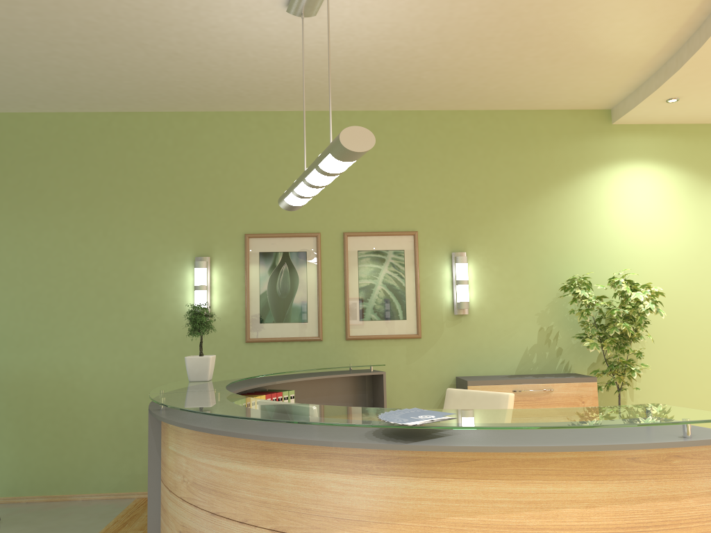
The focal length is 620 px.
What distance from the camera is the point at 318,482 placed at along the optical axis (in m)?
2.13

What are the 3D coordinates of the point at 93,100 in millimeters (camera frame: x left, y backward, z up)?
(2323, -5456, 1467)

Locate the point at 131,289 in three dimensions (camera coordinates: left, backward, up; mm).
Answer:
(2032, -5587, -205)

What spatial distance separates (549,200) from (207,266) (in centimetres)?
327

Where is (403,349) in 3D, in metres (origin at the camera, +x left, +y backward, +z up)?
(-0.44, -5.66, -0.76)

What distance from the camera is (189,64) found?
476 centimetres

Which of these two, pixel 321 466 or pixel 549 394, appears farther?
pixel 549 394

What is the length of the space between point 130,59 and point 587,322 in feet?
14.2

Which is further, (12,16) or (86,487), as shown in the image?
(86,487)

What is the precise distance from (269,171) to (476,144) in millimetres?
1991

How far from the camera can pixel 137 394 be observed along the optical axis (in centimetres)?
550

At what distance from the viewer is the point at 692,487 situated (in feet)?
6.42

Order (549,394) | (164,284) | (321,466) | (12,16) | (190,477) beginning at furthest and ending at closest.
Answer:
(164,284) > (549,394) > (12,16) > (190,477) > (321,466)

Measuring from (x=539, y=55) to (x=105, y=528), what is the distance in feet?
16.0

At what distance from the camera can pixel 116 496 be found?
17.7 ft

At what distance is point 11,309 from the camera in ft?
18.1

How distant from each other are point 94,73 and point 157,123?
911 mm

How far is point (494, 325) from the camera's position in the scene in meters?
5.73

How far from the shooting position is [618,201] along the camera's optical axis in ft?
19.4

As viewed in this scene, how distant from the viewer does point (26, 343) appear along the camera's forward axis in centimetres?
549

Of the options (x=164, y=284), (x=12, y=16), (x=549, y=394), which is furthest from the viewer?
(x=164, y=284)

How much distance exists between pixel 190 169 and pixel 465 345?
303cm

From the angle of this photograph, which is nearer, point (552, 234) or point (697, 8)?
point (697, 8)
